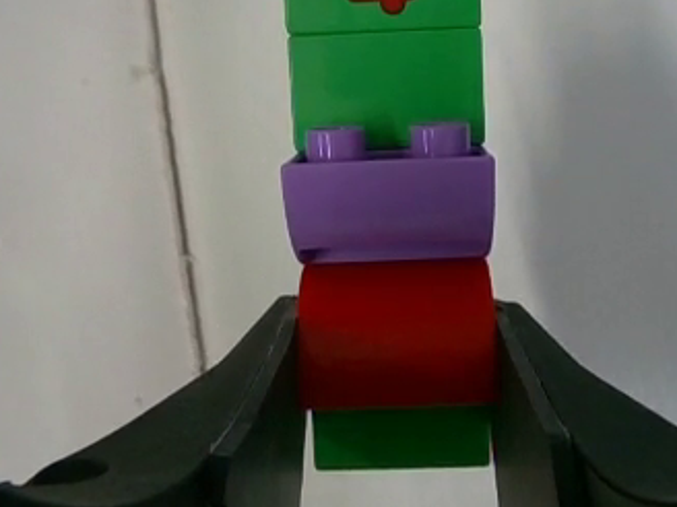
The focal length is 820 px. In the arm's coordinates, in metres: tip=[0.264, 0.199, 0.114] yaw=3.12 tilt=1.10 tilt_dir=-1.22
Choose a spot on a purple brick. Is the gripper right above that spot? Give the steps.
Purple brick: at (395, 205)
Going straight down, the gripper lands at: (645, 314)
Gap right in the picture ≈ 0.018 m (measured parallel to the ground, though from here the point appears left of the landing spot)
Gap up in the picture ≈ 0.018 m
Picture right, in the arm's axes = (cos(yaw), sin(yaw)) = (cos(3.12), sin(3.12)) = (-1.000, 0.022)
Picture up, in the arm's axes = (-sin(yaw), cos(yaw)) = (-0.022, -1.000)
Move = gap right * picture right + gap up * picture up = 0.018 * (-1.000, 0.022) + 0.018 * (-0.022, -1.000) = (-0.018, -0.018) m
New position = tip + move = (0.264, 0.199) + (-0.018, -0.018) = (0.246, 0.181) m
Length of the move = sqrt((-0.018)^2 + (-0.018)^2) = 0.025 m
Lined up (within 0.02 m)? 0.025 >= 0.02, so no
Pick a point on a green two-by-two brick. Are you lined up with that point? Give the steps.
Green two-by-two brick: at (372, 66)
Going straight down, the gripper lands at: (645, 314)
Gap right in the picture ≈ 0.011 m (measured parallel to the ground, though from here the point appears left of the landing spot)
Gap up in the picture ≈ 0.040 m
Picture right, in the arm's axes = (cos(yaw), sin(yaw)) = (cos(3.12), sin(3.12)) = (-1.000, 0.022)
Picture up, in the arm's axes = (-sin(yaw), cos(yaw)) = (-0.022, -1.000)
Move = gap right * picture right + gap up * picture up = 0.011 * (-1.000, 0.022) + 0.040 * (-0.022, -1.000) = (-0.012, -0.040) m
New position = tip + move = (0.264, 0.199) + (-0.012, -0.040) = (0.252, 0.159) m
Length of the move = sqrt((-0.012)^2 + (-0.040)^2) = 0.042 m
Lined up (within 0.02 m)? 0.042 >= 0.02, so no
